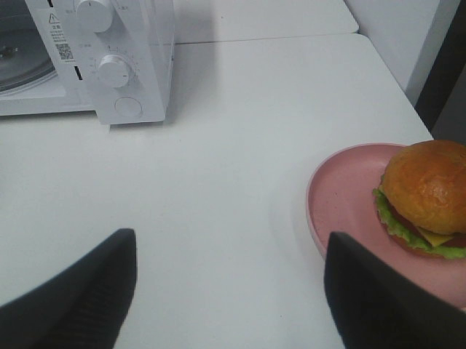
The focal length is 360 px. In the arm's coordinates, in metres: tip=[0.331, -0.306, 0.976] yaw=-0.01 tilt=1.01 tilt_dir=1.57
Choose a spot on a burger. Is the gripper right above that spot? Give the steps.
Burger: at (424, 198)
Where the gripper would land: below the picture
Error right in the picture ≈ 0.176 m
Error up in the picture ≈ 0.127 m
Picture right, in the arm's axes = (cos(yaw), sin(yaw)) = (cos(-0.01), sin(-0.01)) = (1.000, -0.010)
Picture up, in the arm's axes = (-sin(yaw), cos(yaw)) = (0.010, 1.000)
Move = error right × picture right + error up × picture up = 0.176 × (1.000, -0.010) + 0.127 × (0.010, 1.000) = (0.177, 0.125) m
New position = tip + move = (0.331, -0.306) + (0.177, 0.125) = (0.508, -0.181) m
Distance to move = √(0.177² + 0.125²) = 0.217 m
Lined up (within 0.02 m)? 0.217 ≥ 0.02, so no
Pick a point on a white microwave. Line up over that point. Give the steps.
White microwave: at (132, 65)
Where the gripper would land: below the picture
Error right in the picture ≈ -0.120 m
Error up in the picture ≈ 0.319 m
Picture right, in the arm's axes = (cos(yaw), sin(yaw)) = (cos(-0.01), sin(-0.01)) = (1.000, -0.010)
Picture up, in the arm's axes = (-sin(yaw), cos(yaw)) = (0.010, 1.000)
Move = error right × picture right + error up × picture up = -0.120 × (1.000, -0.010) + 0.319 × (0.010, 1.000) = (-0.117, 0.320) m
New position = tip + move = (0.331, -0.306) + (-0.117, 0.320) = (0.214, 0.014) m
Distance to move = √((-0.117)² + 0.320²) = 0.341 m
Lined up already (within 0.02 m)? 0.341 ≥ 0.02, so no
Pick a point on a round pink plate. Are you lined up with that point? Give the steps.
Round pink plate: at (342, 197)
Where the gripper would land: below the picture
Error right in the picture ≈ 0.128 m
Error up in the picture ≈ 0.174 m
Picture right, in the arm's axes = (cos(yaw), sin(yaw)) = (cos(-0.01), sin(-0.01)) = (1.000, -0.010)
Picture up, in the arm's axes = (-sin(yaw), cos(yaw)) = (0.010, 1.000)
Move = error right × picture right + error up × picture up = 0.128 × (1.000, -0.010) + 0.174 × (0.010, 1.000) = (0.130, 0.173) m
New position = tip + move = (0.331, -0.306) + (0.130, 0.173) = (0.461, -0.133) m
Distance to move = √(0.130² + 0.173²) = 0.216 m
Lined up (within 0.02 m)? 0.216 ≥ 0.02, so no
